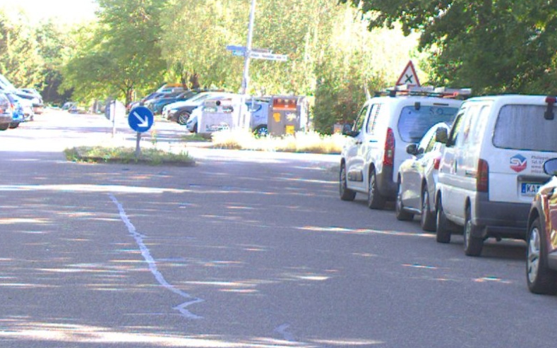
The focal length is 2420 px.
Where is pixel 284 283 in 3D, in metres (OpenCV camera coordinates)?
(0.05, 0.90, 20.11)

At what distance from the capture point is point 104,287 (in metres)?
19.2

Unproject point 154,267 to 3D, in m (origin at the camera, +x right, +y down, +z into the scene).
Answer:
(-1.08, 0.81, 21.19)

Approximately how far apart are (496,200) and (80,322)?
10589 mm

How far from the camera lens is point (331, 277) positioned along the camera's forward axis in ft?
69.7

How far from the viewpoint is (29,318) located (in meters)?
16.5

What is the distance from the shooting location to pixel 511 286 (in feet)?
71.4

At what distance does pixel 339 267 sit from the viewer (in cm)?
2248

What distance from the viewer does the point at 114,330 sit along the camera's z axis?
1565 centimetres

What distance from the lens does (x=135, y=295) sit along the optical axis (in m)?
18.4

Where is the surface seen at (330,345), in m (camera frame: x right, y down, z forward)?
(0.33, 1.07, 15.29)

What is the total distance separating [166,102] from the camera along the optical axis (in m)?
54.1

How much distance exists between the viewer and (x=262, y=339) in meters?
15.4
